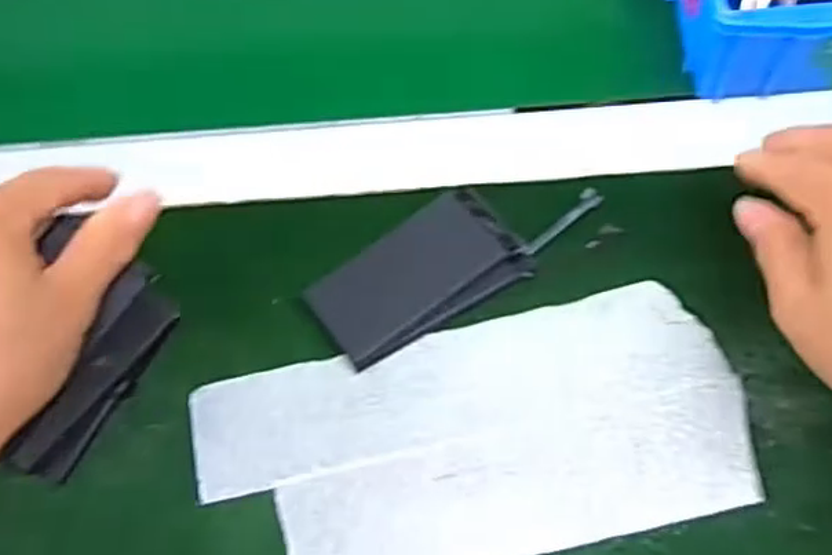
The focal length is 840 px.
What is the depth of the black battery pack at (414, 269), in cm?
37.1
